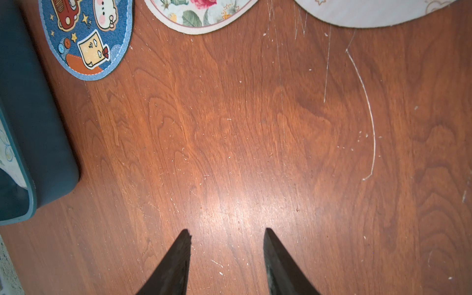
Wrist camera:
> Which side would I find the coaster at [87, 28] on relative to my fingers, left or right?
left
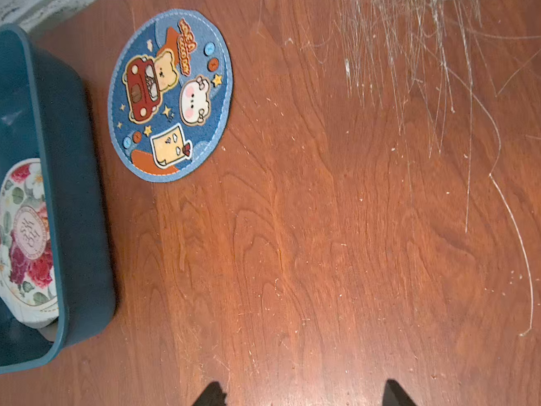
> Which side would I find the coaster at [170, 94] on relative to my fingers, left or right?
left
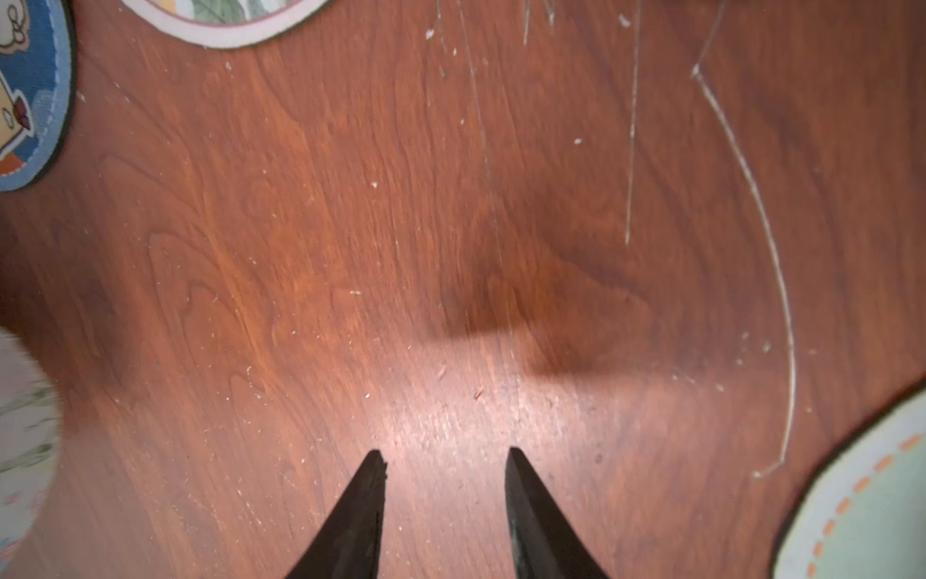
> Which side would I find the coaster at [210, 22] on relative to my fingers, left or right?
left
